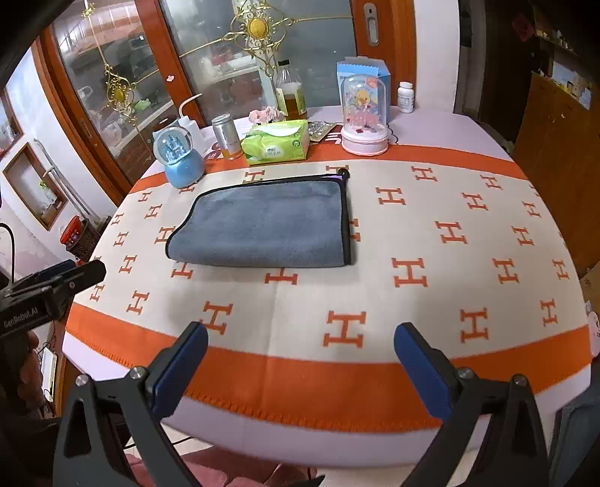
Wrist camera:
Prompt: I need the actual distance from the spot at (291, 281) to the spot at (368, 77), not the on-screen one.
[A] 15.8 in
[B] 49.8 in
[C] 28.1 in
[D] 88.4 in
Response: [A]

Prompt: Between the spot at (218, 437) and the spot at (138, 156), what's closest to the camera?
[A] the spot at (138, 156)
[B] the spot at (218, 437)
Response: [B]

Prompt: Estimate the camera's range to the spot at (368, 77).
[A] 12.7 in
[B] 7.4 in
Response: [A]

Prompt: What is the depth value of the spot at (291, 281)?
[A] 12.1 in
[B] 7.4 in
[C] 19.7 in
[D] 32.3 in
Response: [A]

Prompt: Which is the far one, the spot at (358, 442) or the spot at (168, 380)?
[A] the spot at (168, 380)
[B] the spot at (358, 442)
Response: [B]

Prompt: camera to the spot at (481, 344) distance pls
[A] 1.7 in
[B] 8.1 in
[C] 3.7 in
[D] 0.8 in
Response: [B]

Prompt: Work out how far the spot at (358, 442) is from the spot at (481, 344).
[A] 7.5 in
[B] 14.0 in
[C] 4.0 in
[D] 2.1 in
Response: [A]

